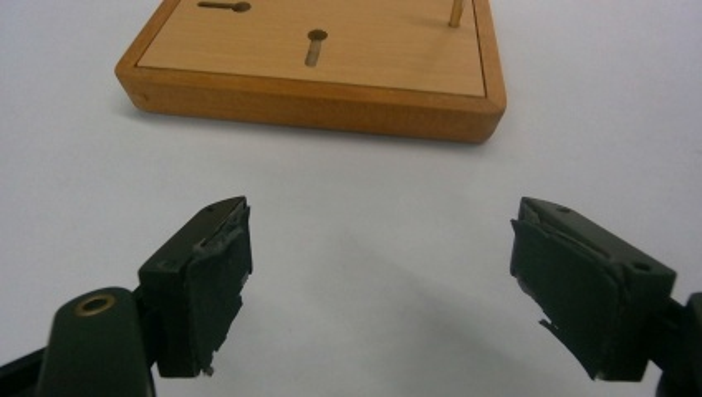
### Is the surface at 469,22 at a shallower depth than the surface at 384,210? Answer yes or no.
No.

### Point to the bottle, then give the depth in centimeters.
I can't answer that: there isn't a bottle in the photo.

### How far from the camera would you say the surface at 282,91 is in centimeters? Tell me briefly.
About 15.6 cm from the camera.

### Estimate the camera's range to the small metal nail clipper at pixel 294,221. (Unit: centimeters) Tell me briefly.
I don't see the small metal nail clipper anywhere in the frame.

